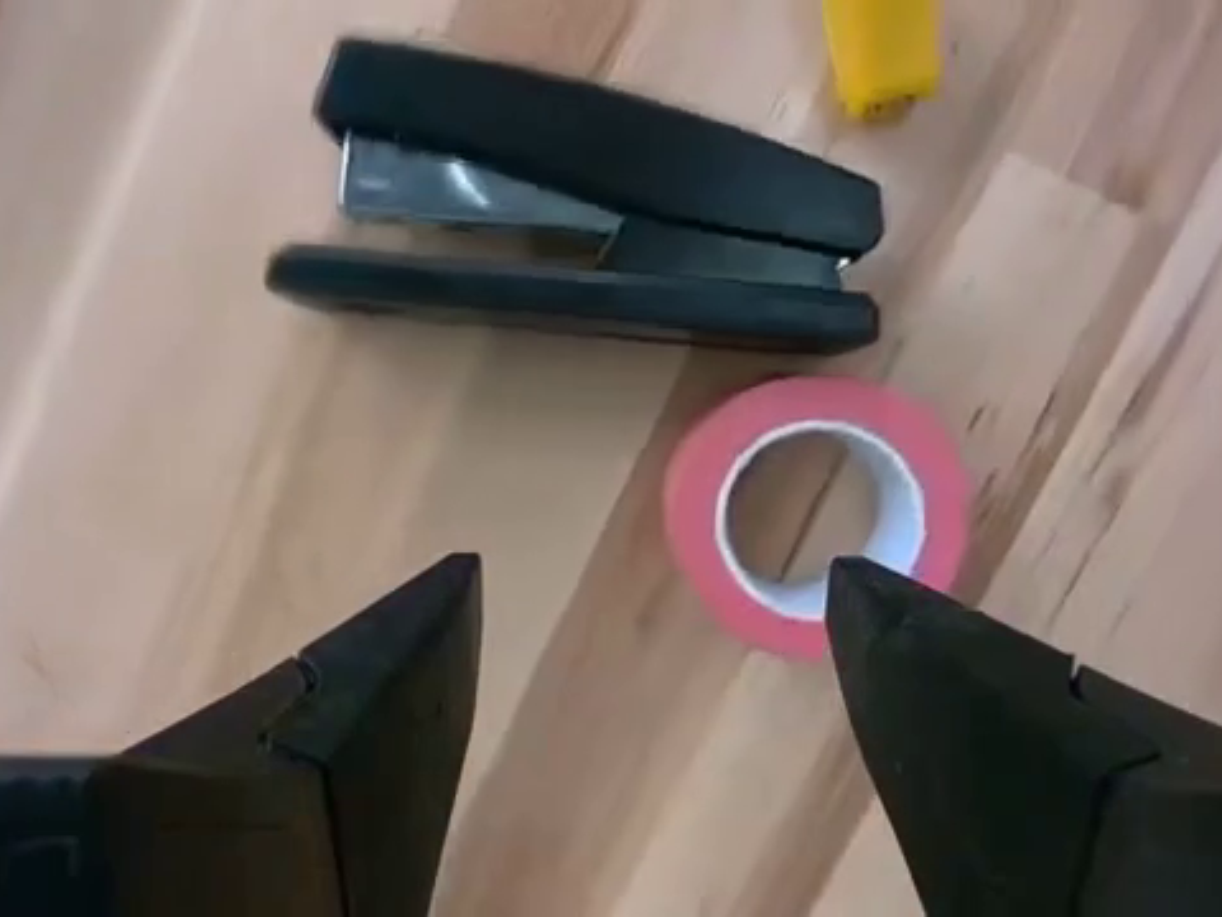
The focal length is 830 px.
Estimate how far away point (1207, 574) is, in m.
0.19
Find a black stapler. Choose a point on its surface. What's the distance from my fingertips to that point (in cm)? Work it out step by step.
Where the fingertips would meet: at (659, 610), depth ≈ 11.0 cm
Black stapler: at (490, 143), depth ≈ 16.0 cm
Ahead = object depth - fingertip depth = 16.0 - 11.0 = 5.0 cm
Right of the fingertips ≈ -2.8 cm
Down from the fingertips ≈ -8.2 cm
Total distance = √(ahead² + right² + down²) = √(5.0² + (-2.8)² + (-8.2)²) = 10.0 cm
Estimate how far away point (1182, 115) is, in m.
0.18
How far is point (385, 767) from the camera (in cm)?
7.0
